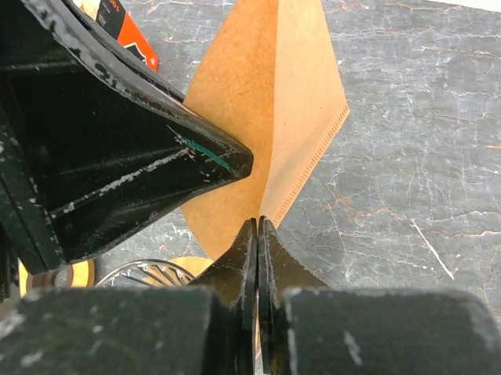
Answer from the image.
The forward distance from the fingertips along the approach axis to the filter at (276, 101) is 2.1 centimetres.
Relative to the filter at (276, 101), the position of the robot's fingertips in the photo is lower.
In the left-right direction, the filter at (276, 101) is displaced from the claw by 0.7 centimetres right.
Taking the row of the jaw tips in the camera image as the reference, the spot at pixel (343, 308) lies below it.
